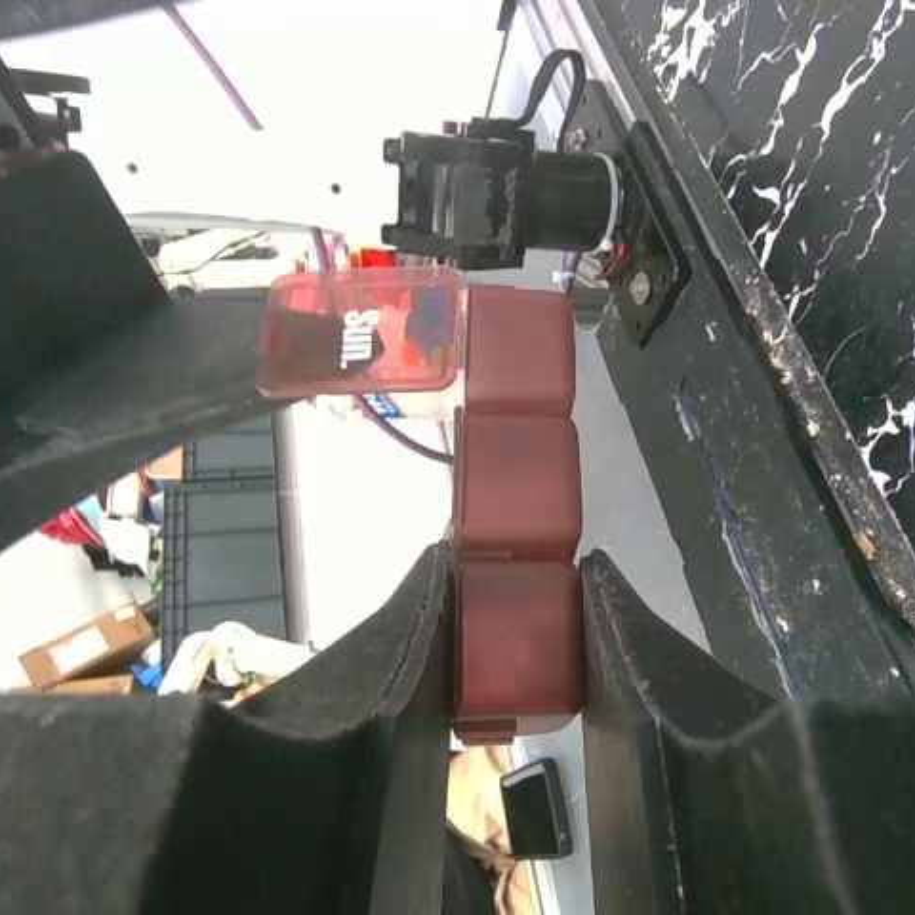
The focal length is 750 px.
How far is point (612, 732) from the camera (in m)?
0.09
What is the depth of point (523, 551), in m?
0.13
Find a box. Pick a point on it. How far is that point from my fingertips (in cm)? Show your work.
Where the fingertips would meet: pixel (523, 564), depth ~ 14.9 cm
Box: pixel (107, 643), depth ~ 218.8 cm
Ahead = object depth - fingertip depth = 218.8 - 14.9 = 203.9 cm
Right of the fingertips ~ -124.8 cm
Down from the fingertips ~ 50.6 cm
Distance = sqrt(ahead**2 + right**2 + down**2) = sqrt(203.9**2 + (-124.8)**2 + 50.6**2) = 244.4 cm
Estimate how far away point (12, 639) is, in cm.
229.5
